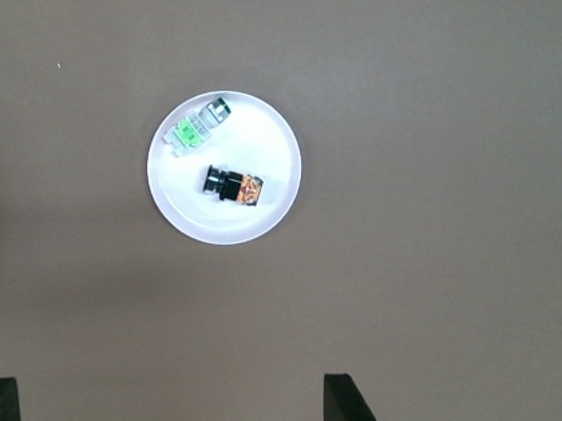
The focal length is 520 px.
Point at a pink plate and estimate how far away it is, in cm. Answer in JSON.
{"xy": [175, 202], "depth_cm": 64.3}
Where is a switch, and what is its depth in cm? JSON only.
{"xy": [233, 186], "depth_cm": 61.7}
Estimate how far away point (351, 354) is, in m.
0.665
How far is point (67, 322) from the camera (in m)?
0.668
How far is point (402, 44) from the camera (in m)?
0.618
